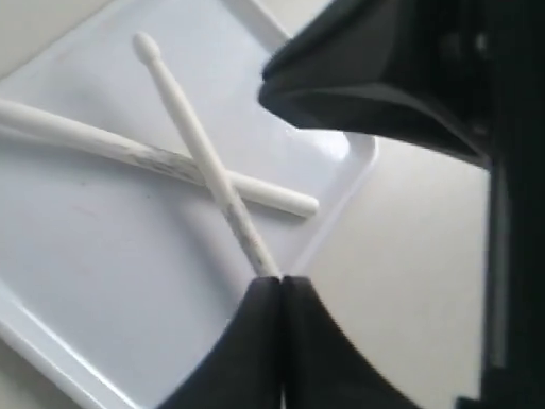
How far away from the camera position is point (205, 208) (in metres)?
0.33

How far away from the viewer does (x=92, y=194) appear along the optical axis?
0.30 metres

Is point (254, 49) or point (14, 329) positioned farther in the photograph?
point (254, 49)

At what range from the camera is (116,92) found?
1.048 feet

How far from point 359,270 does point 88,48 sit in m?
0.23

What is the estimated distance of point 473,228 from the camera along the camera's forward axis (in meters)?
0.42

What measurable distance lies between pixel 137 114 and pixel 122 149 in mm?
29

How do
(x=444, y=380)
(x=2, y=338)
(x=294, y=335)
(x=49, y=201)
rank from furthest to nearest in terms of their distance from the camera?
(x=444, y=380) > (x=49, y=201) > (x=2, y=338) > (x=294, y=335)

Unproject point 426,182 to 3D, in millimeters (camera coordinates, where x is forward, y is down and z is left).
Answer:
(415, -18, -122)

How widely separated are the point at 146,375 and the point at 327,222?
0.15m

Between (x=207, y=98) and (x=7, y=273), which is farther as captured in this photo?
(x=207, y=98)

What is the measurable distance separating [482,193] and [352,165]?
13.1cm

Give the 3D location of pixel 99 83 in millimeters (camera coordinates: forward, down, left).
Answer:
(316, -74, 105)

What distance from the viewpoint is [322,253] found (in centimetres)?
35.8

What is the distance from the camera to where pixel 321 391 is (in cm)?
7.4

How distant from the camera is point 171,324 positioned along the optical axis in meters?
0.30

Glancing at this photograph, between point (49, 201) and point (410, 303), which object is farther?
point (410, 303)

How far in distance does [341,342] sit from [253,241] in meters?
0.23

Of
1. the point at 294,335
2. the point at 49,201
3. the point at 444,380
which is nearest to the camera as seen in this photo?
the point at 294,335

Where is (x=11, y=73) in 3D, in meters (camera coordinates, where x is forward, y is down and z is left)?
(0.296, -0.074, 0.148)

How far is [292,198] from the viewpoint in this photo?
1.137 ft

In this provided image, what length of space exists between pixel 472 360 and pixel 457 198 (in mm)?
124

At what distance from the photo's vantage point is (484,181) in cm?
44.4
